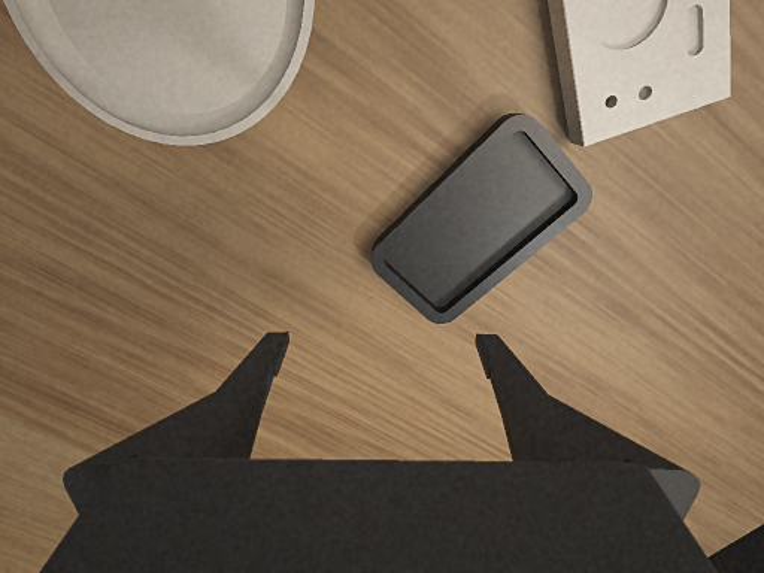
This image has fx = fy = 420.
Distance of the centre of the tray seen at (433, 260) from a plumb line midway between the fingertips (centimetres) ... 5.1 centimeters
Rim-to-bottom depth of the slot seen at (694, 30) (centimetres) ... 0.3 centimeters
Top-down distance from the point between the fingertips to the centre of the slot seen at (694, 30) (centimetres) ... 17.0 centimeters
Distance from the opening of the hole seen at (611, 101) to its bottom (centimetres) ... 0.8 centimeters
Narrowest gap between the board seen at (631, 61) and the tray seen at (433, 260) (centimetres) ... 0.8 centimeters
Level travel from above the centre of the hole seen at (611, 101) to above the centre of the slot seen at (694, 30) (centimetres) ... 4.2 centimeters
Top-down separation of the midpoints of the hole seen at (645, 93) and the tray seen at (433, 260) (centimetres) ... 10.1 centimeters
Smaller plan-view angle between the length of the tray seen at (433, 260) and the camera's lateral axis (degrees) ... 46 degrees
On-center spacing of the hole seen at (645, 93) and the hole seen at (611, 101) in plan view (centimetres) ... 1.6 centimeters
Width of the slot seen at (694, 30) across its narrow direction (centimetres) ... 0.7 centimeters
